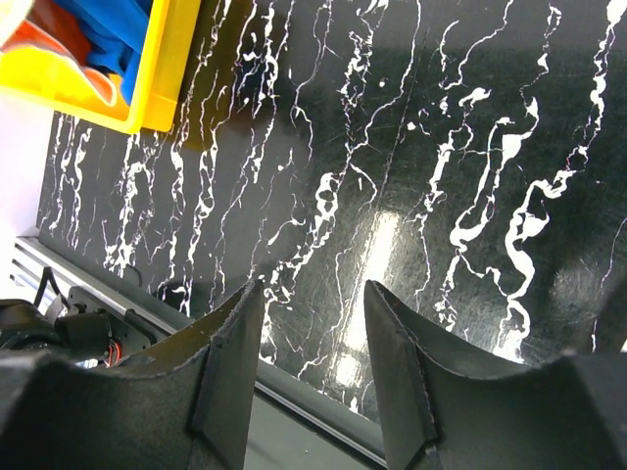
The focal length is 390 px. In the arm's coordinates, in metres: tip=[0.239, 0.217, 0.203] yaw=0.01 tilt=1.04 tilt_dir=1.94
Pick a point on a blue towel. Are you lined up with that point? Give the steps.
Blue towel: pixel (114, 24)
Spot straight below the gripper: (436, 276)
Offset right in the picture ≈ -0.321 m
Offset up in the picture ≈ 0.276 m
Picture right, in the arm's axes = (cos(yaw), sin(yaw)) = (cos(0.01), sin(0.01)) = (1.000, 0.010)
Picture up, in the arm's axes = (-sin(yaw), cos(yaw)) = (-0.010, 1.000)
Move = offset right × picture right + offset up × picture up = -0.321 × (1.000, 0.010) + 0.276 × (-0.010, 1.000) = (-0.324, 0.273) m
New position = tip + move = (0.239, 0.217) + (-0.324, 0.273) = (-0.085, 0.490) m
Length of the move = √((-0.324)² + 0.273²) = 0.424 m
Lined up (within 0.02 m)? 0.424 ≥ 0.02, so no
